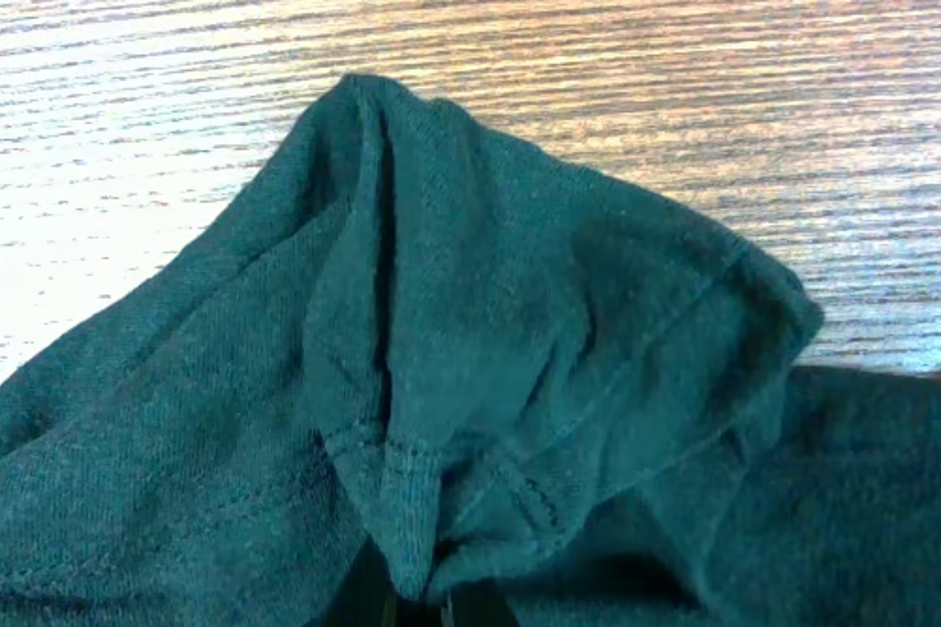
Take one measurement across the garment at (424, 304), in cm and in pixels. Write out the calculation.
Real size ≈ 7.4 cm
Edge pixels: (424, 102), (424, 601)
Size in pixels = 601 - 102 = 499 px
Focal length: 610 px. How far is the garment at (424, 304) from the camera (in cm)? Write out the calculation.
Depth = focal length · real size / size in pixels = 610 · 7.4 / 499 = 9.0 cm
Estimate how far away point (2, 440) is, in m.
0.099
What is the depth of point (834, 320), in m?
0.101
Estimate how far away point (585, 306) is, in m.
0.096
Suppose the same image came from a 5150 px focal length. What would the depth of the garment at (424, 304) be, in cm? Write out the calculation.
Depth = focal length · real size / size in pixels = 5150 · 7.4 / 499 = 76.4 cm
